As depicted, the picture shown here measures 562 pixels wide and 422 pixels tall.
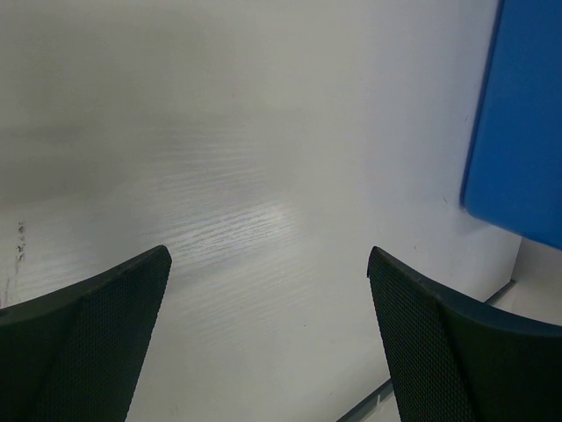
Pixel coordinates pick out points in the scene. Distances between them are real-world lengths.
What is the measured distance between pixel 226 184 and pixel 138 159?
56mm

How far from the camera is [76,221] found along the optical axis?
0.169m

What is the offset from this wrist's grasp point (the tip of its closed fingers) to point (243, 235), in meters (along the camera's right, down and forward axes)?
(-0.020, -0.002, 0.088)

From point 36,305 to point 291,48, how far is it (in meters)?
0.198

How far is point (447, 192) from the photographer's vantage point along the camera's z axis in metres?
0.415

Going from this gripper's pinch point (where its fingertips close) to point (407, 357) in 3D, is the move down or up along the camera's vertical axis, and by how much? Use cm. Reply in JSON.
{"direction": "down", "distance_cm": 2.5}

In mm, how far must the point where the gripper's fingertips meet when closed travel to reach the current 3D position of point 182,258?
84

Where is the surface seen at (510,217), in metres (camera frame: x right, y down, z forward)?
(0.262, 0.004, 0.389)

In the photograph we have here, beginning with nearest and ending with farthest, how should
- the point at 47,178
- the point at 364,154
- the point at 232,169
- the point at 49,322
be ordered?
the point at 49,322, the point at 47,178, the point at 232,169, the point at 364,154

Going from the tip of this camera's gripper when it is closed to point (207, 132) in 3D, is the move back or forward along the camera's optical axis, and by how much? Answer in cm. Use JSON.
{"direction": "forward", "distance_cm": 5.0}

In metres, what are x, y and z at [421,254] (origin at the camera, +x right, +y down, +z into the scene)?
(0.172, 0.049, 0.419)

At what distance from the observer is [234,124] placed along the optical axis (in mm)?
208

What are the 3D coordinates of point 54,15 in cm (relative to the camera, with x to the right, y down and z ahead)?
(-9.4, -8.2, 14.2)

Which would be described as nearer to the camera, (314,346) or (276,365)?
(276,365)

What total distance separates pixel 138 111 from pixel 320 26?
134mm

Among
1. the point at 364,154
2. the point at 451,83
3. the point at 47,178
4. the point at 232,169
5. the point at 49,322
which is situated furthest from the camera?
the point at 451,83

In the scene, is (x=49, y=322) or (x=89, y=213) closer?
(x=49, y=322)

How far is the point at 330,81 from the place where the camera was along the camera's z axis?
248mm

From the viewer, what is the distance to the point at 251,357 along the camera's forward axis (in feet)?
0.910

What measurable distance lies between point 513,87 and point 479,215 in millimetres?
149

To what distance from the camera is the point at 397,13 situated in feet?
0.890

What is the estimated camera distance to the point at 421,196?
0.379 meters

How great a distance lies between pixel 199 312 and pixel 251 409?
0.409 ft

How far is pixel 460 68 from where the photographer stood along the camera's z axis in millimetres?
355

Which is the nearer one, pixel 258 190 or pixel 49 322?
pixel 49 322

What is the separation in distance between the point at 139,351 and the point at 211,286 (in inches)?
4.55

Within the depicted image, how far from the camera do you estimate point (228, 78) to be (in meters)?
0.198
